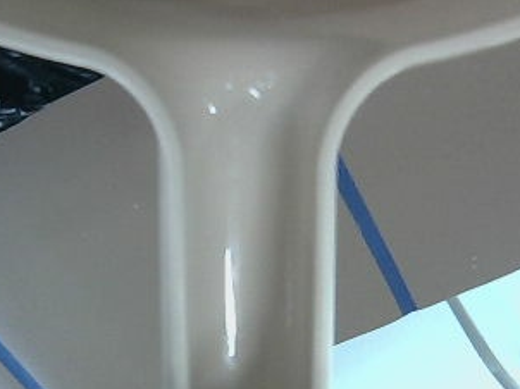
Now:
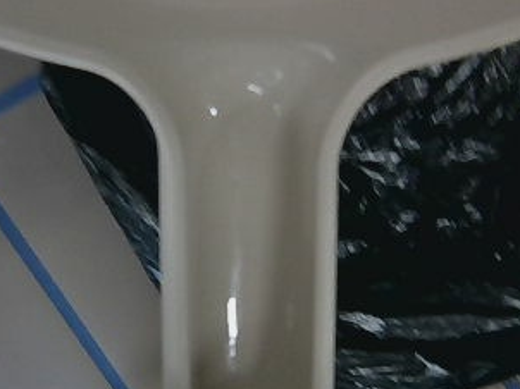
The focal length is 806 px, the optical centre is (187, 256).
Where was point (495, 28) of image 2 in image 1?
moved
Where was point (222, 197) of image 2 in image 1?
moved
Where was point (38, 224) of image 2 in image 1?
out of view
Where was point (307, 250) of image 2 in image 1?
moved
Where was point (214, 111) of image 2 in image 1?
moved
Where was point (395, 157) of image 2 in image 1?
out of view
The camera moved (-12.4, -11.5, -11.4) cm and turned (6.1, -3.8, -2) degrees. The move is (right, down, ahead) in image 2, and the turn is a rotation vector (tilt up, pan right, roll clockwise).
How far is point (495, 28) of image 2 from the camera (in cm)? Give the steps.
In image 1: it moved, so can't triangulate
Depth ≈ 14.9 cm
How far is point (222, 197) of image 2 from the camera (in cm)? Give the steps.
In image 1: it moved, so can't triangulate
Depth ≈ 15.1 cm
